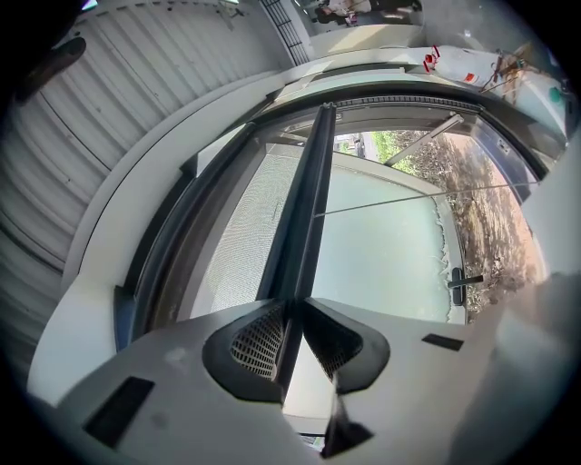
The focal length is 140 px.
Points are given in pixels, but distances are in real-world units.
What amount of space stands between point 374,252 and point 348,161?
332 millimetres

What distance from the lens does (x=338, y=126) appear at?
376 mm

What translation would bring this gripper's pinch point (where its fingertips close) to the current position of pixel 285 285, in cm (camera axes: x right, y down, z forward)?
(-1.5, -0.9, 0.0)

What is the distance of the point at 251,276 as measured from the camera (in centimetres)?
31.3

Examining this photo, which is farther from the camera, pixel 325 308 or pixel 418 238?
pixel 418 238

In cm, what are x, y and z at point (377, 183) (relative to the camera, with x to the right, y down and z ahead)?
(30.6, -17.6, 44.3)

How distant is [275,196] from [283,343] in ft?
1.255

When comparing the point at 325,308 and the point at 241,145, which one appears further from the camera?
the point at 241,145

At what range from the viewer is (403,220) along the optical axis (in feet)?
1.248

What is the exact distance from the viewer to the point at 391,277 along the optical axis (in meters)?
0.306

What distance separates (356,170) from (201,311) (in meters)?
0.656

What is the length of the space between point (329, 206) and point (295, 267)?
321mm

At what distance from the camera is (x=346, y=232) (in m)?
0.363

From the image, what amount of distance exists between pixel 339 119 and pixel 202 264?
57.3cm

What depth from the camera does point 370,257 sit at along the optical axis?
33.2 centimetres

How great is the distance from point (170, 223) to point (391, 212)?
61.3cm

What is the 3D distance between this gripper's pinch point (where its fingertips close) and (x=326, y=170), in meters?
0.135

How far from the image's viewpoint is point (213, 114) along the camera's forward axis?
0.908 meters

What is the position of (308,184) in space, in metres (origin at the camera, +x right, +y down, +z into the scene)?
(0.016, -0.051, 0.142)

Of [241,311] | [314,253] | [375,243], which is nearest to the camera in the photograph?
[241,311]

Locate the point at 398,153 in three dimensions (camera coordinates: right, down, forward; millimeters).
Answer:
(372, -277, 376)

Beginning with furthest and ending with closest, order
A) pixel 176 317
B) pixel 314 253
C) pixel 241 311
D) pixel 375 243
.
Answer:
1. pixel 375 243
2. pixel 176 317
3. pixel 314 253
4. pixel 241 311

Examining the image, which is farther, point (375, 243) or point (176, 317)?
point (375, 243)

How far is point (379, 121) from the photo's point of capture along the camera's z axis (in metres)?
0.316

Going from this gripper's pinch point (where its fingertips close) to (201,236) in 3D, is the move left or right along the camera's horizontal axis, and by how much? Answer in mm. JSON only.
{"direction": "left", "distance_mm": 226}

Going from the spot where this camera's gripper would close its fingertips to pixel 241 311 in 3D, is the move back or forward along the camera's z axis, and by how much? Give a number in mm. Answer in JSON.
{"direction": "back", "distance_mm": 35}

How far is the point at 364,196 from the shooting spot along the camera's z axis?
1.368ft
